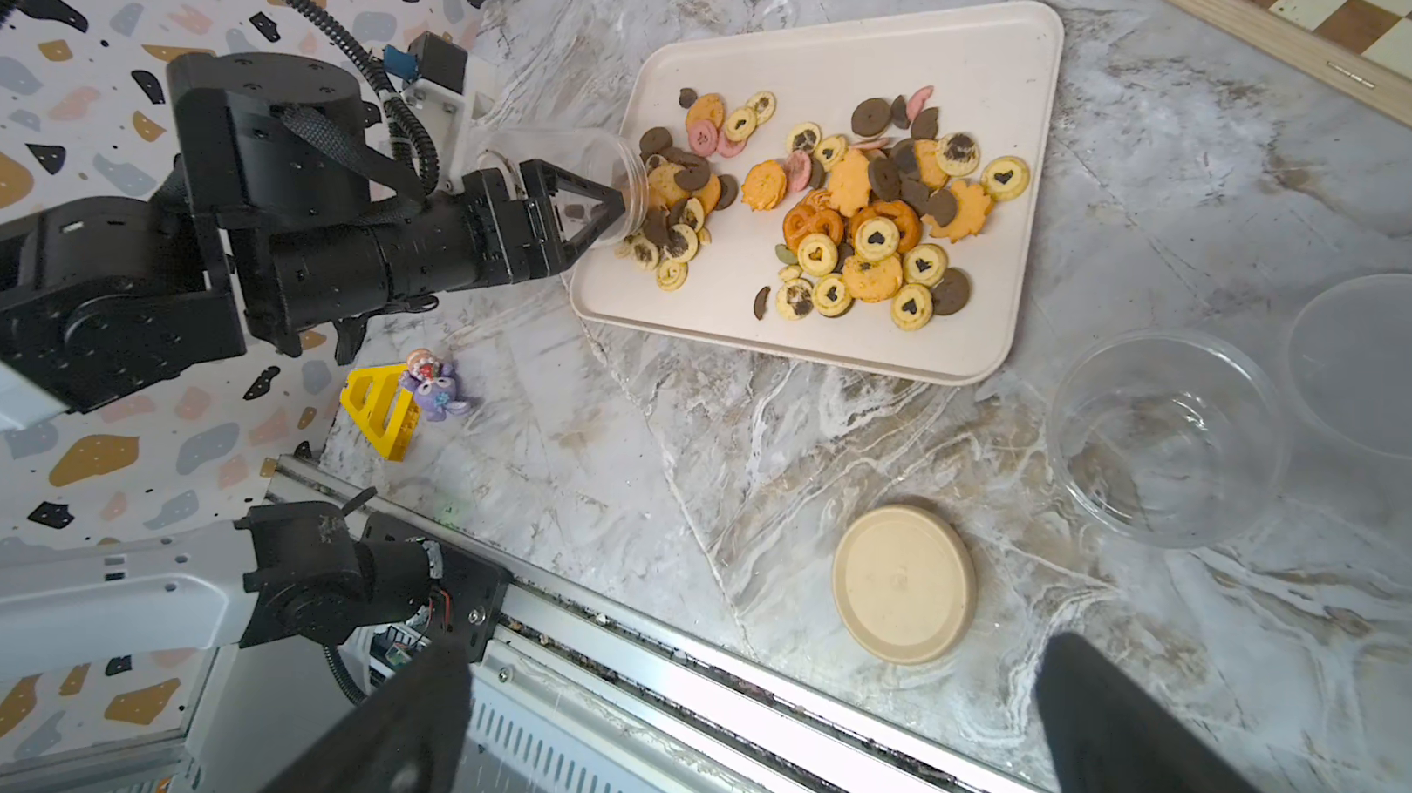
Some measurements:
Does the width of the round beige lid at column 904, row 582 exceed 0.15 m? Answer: No.
